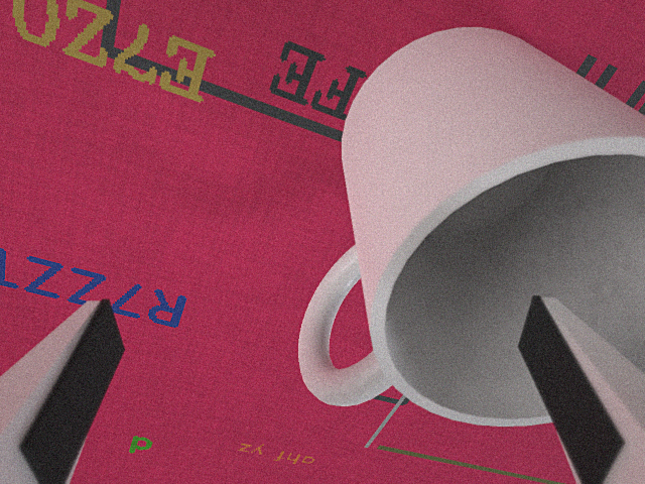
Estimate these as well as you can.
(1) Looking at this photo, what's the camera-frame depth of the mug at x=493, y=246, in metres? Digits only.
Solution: 0.172
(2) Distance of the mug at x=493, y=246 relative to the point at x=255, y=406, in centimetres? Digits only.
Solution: 14.2
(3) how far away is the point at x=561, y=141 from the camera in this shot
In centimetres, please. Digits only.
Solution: 7.9
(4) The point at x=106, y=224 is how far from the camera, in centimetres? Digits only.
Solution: 18.0
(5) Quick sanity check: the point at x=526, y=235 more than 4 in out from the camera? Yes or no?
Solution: Yes
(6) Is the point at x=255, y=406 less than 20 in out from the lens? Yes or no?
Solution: Yes
